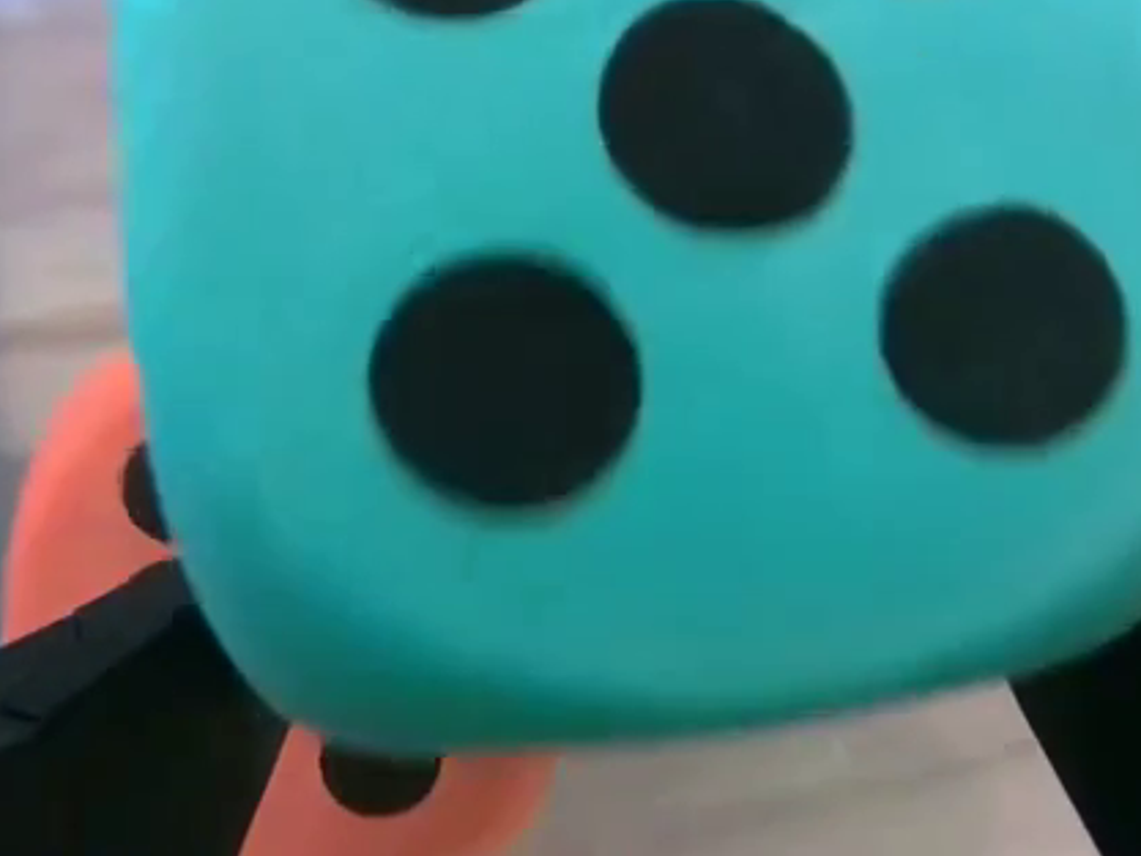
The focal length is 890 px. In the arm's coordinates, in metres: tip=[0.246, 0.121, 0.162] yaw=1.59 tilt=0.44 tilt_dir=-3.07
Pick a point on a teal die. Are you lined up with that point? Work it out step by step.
Teal die: at (690, 209)
Spot straight below the gripper: (655, 536)
Gap right in the picture ~ -0.002 m
Gap up in the picture ~ 0.024 m
Picture right, in the arm's axes = (cos(yaw), sin(yaw)) = (cos(1.59), sin(1.59)) = (-0.019, 1.000)
Picture up, in the arm's axes = (-sin(yaw), cos(yaw)) = (-1.000, -0.019)
Move = gap right * picture right + gap up * picture up = -0.002 * (-0.019, 1.000) + 0.024 * (-1.000, -0.019) = (-0.024, -0.002) m
Target = tip + move = (0.246, 0.121) + (-0.024, -0.002) = (0.222, 0.119) m
Length of the move = sqrt((-0.024)**2 + (-0.002)**2) = 0.024 m
Lined up (within 0.02 m)? 0.024 >= 0.02, so no
